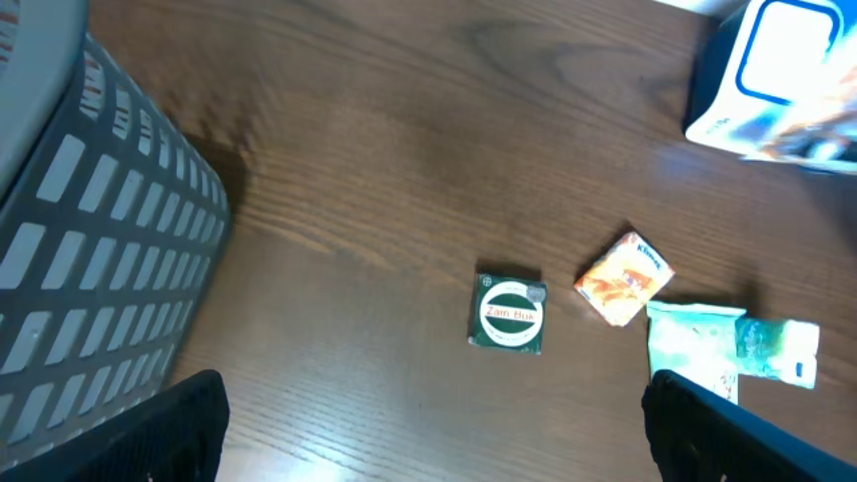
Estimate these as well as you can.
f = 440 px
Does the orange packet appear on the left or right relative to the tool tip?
right

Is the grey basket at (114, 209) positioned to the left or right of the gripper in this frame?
left

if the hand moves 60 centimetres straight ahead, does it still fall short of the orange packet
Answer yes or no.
No

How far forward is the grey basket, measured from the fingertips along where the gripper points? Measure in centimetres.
12.6

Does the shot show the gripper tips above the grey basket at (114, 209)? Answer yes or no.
No

